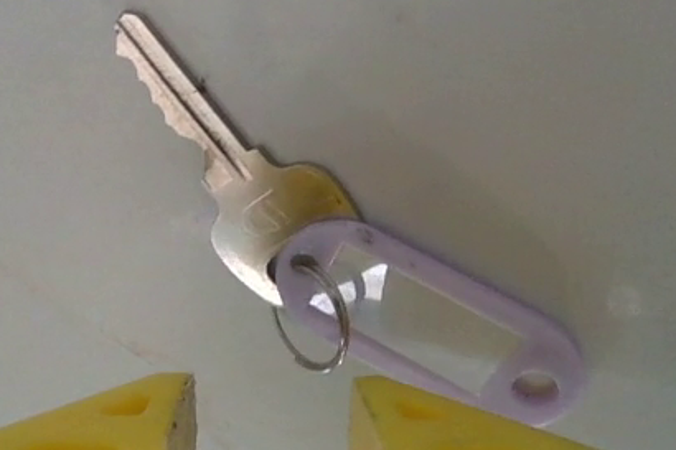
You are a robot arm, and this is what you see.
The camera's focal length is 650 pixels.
Q1. Which direction, right or left, would a robot push the lilac tag near (449, 330) to get it to the key near (234, 182)?
A1. left

Q2. The direction from the lilac tag near (449, 330) to the key near (234, 182) in the image: down or up?
A2. up

